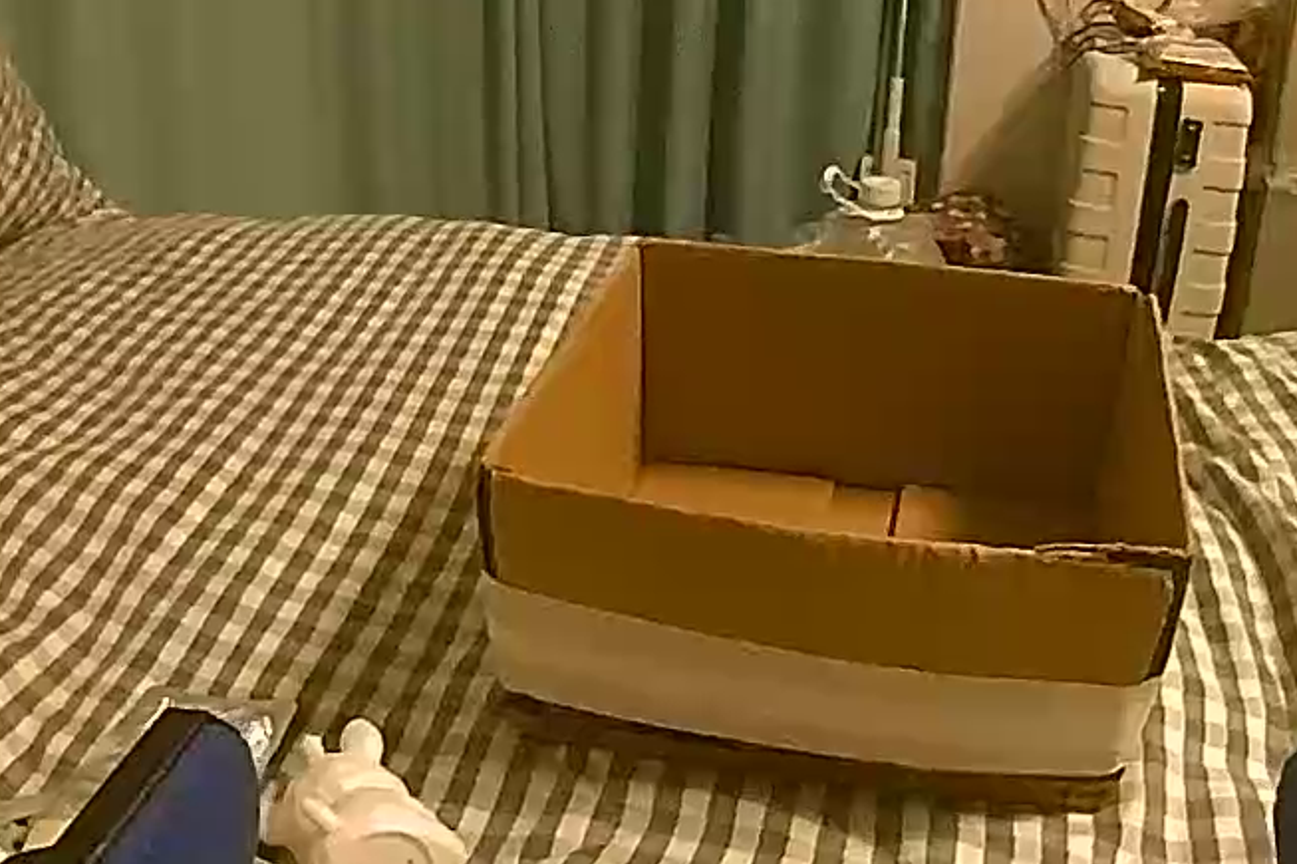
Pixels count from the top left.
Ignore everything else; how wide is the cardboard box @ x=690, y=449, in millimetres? approximately 210 millimetres
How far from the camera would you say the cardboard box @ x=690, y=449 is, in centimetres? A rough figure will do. approximately 56 centimetres
